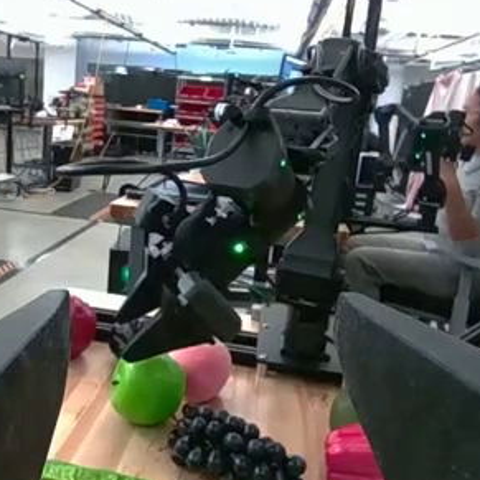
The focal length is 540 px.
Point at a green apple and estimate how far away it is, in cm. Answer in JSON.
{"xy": [149, 383], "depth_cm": 54.4}
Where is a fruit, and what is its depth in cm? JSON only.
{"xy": [233, 442], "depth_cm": 47.9}
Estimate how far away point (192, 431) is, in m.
0.503
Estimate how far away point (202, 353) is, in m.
0.606
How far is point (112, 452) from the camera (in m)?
0.514
